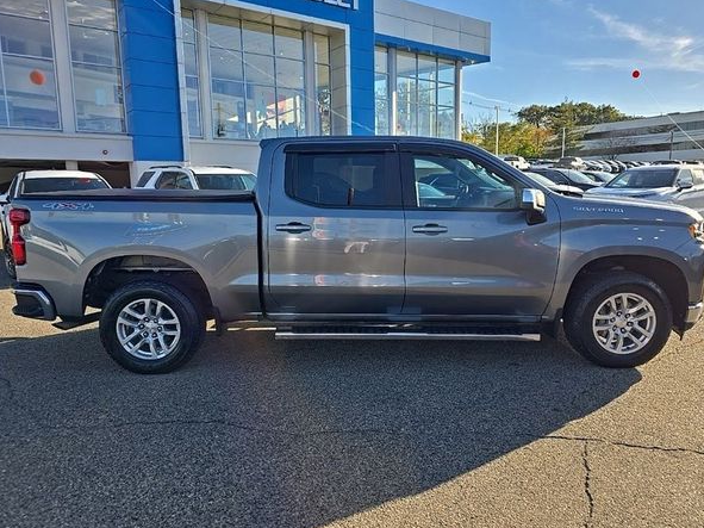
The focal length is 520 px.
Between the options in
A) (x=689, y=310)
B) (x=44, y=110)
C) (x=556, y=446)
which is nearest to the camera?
(x=556, y=446)

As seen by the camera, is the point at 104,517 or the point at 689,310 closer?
the point at 104,517

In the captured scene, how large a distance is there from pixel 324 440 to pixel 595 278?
9.21 feet

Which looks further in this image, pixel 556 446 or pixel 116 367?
pixel 116 367

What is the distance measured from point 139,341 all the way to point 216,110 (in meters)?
17.8

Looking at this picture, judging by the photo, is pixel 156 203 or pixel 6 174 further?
pixel 6 174

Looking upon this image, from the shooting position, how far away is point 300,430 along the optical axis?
3.55m

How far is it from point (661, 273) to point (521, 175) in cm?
160

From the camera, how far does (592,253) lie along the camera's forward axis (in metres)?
4.38

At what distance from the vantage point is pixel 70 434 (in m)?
3.54

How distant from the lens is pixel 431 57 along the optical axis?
91.7 ft

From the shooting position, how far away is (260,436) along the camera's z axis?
3.48 m

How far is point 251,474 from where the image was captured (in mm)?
3038

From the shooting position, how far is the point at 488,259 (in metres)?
4.44

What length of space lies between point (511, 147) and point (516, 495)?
222 ft

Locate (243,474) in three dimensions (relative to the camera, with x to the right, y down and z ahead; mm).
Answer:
(-635, 1236, 3039)

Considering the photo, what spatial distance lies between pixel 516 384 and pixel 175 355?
294 cm

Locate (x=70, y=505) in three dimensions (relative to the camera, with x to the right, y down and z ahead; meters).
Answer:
(-1.49, 1.28, 2.77)

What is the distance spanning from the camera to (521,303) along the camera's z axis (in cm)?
451

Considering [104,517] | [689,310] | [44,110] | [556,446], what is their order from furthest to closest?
[44,110] → [689,310] → [556,446] → [104,517]

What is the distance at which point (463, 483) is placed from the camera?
115 inches

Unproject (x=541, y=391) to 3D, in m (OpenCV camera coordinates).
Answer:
(1.52, 1.02, 4.10)

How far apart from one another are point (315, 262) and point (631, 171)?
13221mm
